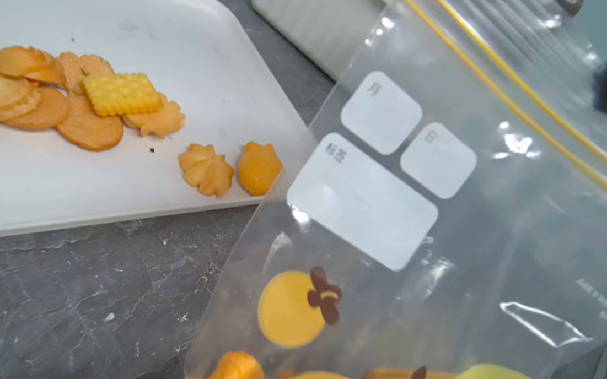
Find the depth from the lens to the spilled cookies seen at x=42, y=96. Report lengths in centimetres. 21 cm
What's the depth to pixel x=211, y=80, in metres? 0.36 m
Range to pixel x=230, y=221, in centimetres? 26 cm
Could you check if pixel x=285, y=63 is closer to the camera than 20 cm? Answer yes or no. No
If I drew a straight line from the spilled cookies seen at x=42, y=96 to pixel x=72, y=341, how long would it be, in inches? 6 in
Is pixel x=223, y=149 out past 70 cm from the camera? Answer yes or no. No
